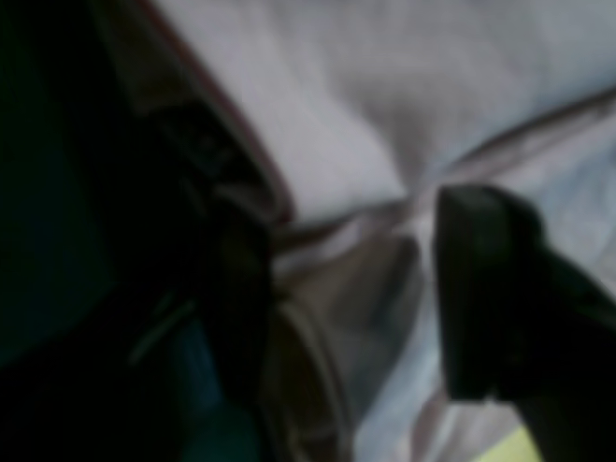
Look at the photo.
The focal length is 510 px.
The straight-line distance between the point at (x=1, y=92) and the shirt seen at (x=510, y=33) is 112 millimetres.
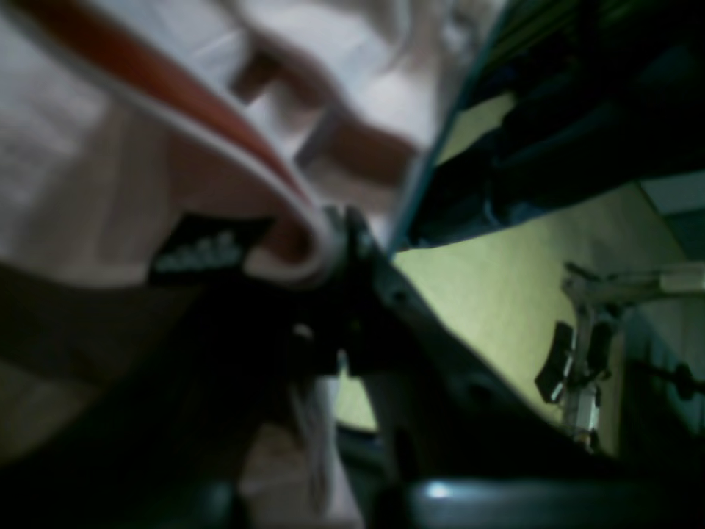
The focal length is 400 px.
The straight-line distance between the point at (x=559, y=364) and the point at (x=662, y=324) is 1050 millimetres.
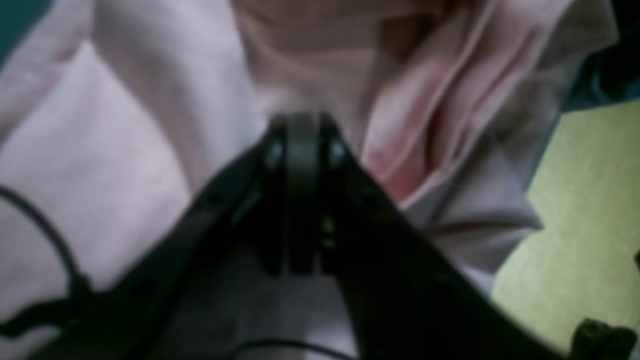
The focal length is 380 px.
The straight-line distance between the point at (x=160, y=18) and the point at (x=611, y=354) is 1616 millimetres.
